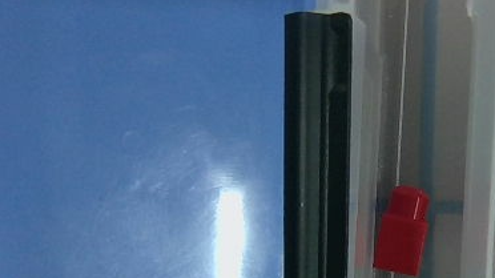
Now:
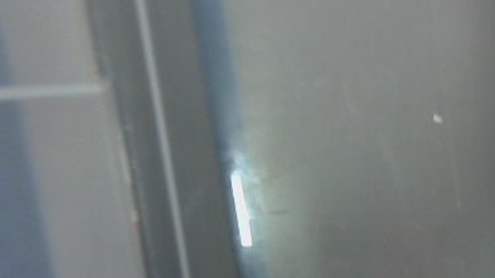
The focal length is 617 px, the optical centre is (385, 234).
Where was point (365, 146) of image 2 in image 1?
[489, 102]
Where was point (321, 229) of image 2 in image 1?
[463, 137]
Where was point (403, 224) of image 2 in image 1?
out of view
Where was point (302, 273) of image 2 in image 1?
[451, 157]
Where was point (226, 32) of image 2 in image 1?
[438, 43]
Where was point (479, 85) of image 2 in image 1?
out of view
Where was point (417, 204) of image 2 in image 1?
out of view
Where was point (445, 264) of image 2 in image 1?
out of view
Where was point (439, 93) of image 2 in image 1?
out of view
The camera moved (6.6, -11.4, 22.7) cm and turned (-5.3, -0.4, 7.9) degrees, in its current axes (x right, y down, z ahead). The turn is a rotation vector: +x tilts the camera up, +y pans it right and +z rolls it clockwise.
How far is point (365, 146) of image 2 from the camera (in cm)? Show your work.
Match in image 1: (489, 102)
Lens distortion: small
Without the rotation = (489, 102) rotated by (5.3, 0.4, -7.9) degrees = (473, 27)
Parallax in y = 27 - 146 = -119 px
Pixels from centre = 27 - 234 = -207 px
Depth = (focal length * move down - pixels from centre * move ahead) / parallax = (617 * (-11.4) - (-207) * 22.7) / (-119) = (-7033.8 - (-4698.9)) / (-119) = -2334.9 / (-119) = 19.6 cm
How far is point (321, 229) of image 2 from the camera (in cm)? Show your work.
Match in image 1: (463, 137)
Lens distortion: small
Without the rotation = (463, 137) rotated by (5.3, 0.4, -7.9) degrees = (451, 67)
Parallax in y = 67 - 229 = -162 px
Pixels from centre = 67 - 234 = -167 px
Depth = (focal length * move down - pixels from centre * move ahead) / parallax = (617 * (-11.4) - (-167) * 22.7) / (-162) = (-7033.8 - (-3790.9)) / (-162) = -3242.9 / (-162) = 20.0 cm
